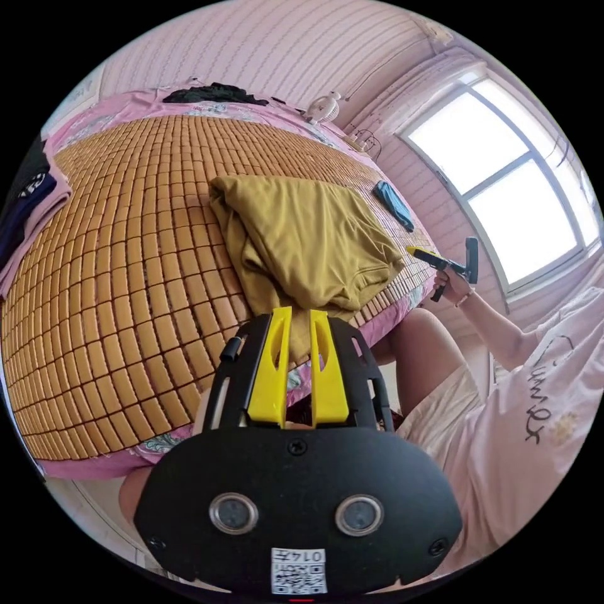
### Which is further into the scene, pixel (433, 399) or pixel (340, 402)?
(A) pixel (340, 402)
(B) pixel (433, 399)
B

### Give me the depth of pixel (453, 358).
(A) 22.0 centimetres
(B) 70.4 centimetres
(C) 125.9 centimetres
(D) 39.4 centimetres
D

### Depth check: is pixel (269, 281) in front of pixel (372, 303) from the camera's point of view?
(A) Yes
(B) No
A

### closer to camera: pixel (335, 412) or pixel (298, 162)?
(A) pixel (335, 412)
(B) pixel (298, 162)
A

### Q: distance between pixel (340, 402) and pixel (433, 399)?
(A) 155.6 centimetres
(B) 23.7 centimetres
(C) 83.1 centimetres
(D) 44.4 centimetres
D

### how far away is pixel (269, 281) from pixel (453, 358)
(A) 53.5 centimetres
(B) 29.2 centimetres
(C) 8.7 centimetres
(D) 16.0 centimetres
A

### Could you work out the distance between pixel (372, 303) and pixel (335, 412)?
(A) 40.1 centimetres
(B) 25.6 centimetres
A

